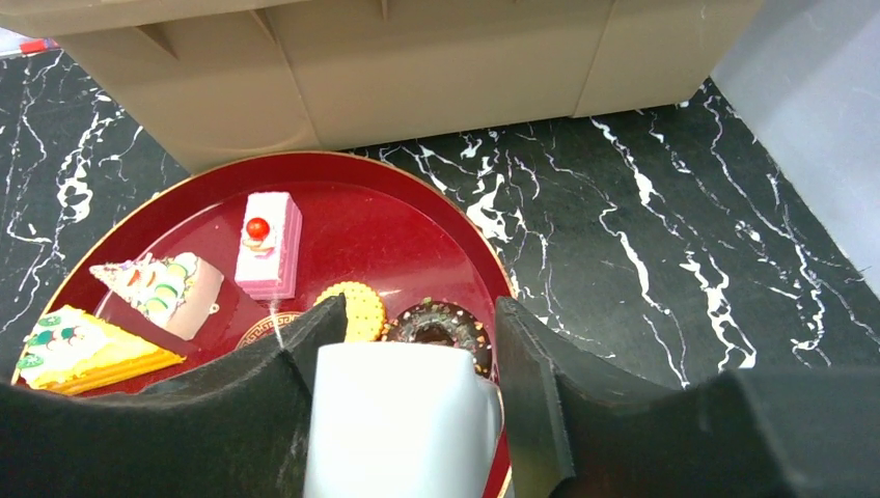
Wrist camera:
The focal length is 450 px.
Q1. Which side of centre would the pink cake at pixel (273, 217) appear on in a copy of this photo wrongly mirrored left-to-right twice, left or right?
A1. left

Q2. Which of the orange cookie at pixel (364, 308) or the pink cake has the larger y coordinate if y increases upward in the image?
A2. the pink cake

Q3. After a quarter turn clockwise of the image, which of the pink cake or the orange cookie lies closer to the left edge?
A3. the orange cookie

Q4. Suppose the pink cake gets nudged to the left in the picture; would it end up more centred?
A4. no

